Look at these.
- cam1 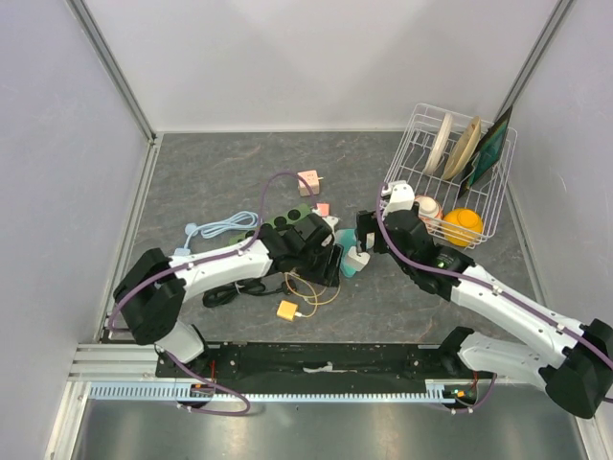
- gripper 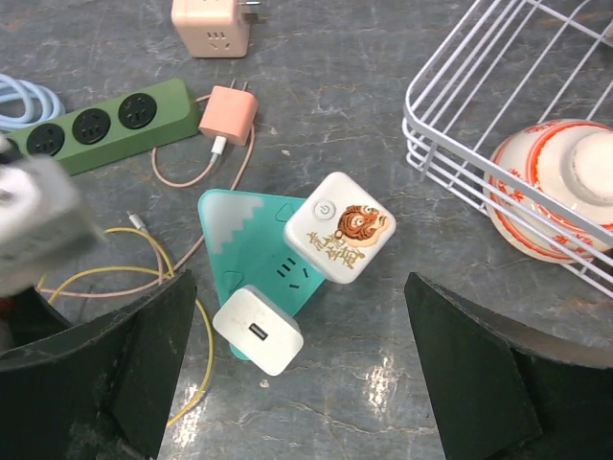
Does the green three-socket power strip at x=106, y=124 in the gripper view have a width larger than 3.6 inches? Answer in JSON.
{"value": false}
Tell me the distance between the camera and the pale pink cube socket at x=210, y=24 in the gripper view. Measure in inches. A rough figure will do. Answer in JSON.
{"value_in": 13}
